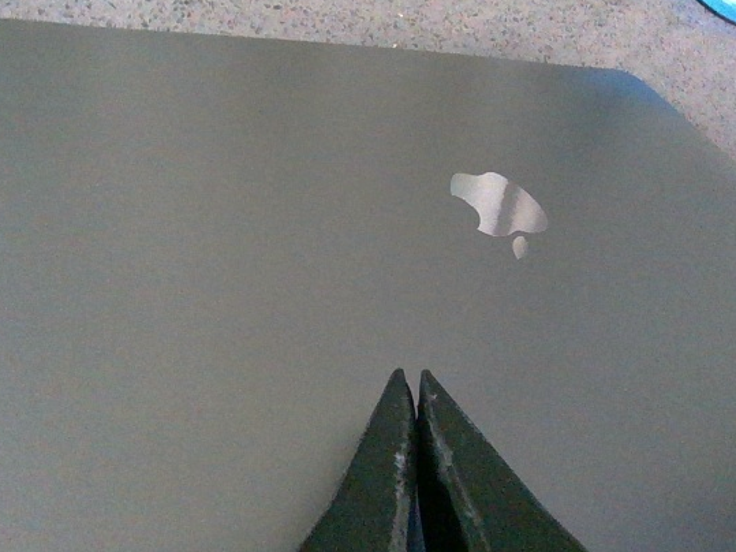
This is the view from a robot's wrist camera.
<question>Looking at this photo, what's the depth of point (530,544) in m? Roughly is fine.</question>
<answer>About 0.06m.</answer>
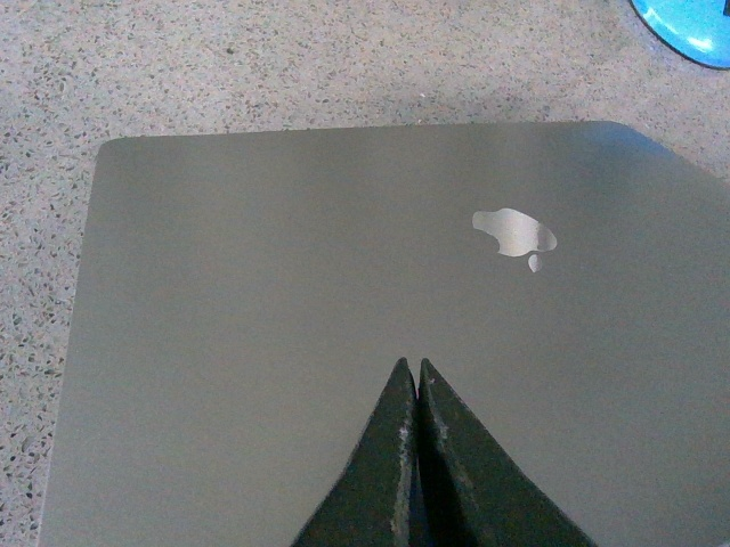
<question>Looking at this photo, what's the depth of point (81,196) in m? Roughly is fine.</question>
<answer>About 0.20m.</answer>
